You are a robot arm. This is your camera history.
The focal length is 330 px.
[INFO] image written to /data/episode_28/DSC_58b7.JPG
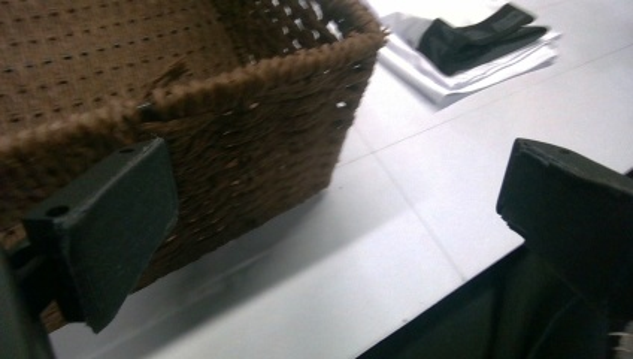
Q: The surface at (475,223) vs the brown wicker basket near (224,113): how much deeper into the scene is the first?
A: 0.124 m.
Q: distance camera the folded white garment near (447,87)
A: 0.272 m.
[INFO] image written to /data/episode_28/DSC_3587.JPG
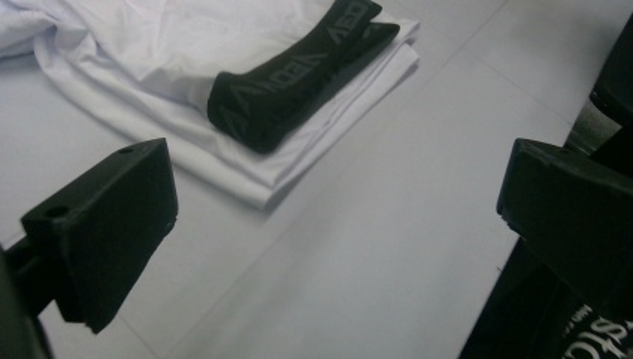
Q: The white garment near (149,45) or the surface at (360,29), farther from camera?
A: The surface at (360,29).
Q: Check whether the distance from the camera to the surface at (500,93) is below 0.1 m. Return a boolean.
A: False
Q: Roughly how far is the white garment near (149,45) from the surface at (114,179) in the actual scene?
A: 0.174 m.
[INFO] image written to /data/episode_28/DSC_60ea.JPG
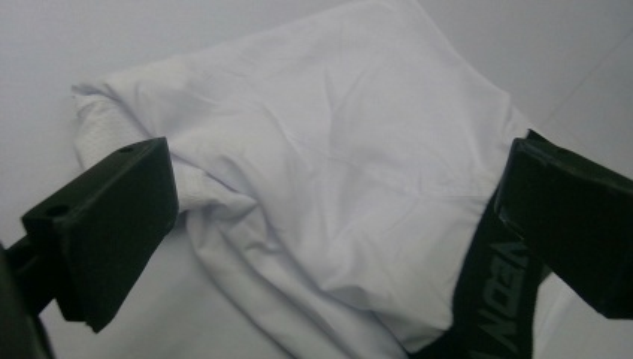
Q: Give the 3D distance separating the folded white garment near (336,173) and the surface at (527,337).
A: 0.111 m.
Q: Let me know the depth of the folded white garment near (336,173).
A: 0.170 m.
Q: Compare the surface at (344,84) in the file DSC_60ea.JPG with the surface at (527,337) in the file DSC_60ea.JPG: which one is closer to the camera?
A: The surface at (527,337) in the file DSC_60ea.JPG.
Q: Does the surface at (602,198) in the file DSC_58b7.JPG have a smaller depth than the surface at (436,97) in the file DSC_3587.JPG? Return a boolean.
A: True
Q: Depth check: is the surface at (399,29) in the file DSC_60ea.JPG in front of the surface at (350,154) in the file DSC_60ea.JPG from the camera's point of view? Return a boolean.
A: False
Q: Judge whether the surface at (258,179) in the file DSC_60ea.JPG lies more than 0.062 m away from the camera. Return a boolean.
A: True
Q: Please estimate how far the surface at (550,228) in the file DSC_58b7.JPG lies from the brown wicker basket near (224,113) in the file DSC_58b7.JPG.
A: 0.093 m.
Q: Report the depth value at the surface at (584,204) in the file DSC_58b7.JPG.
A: 0.065 m.
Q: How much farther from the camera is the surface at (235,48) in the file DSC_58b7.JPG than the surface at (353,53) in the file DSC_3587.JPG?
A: 0.045 m.
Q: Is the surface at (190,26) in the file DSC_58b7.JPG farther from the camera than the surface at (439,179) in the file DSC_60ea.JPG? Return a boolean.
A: True
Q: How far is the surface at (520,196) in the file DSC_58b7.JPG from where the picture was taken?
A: 0.080 m.
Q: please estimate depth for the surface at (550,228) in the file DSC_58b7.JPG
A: 0.073 m.
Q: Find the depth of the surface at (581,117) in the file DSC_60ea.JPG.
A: 0.247 m.
